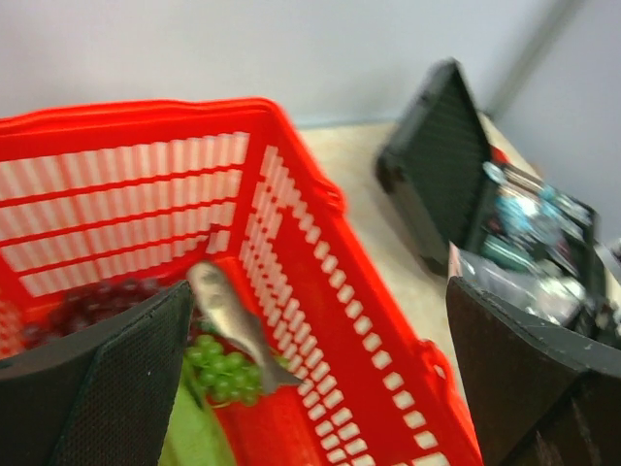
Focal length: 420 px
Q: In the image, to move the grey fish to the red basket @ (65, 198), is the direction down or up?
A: up
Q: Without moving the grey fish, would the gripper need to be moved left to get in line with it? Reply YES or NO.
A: YES
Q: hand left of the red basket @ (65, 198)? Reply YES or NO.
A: NO
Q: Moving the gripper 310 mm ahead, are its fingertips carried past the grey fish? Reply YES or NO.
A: YES
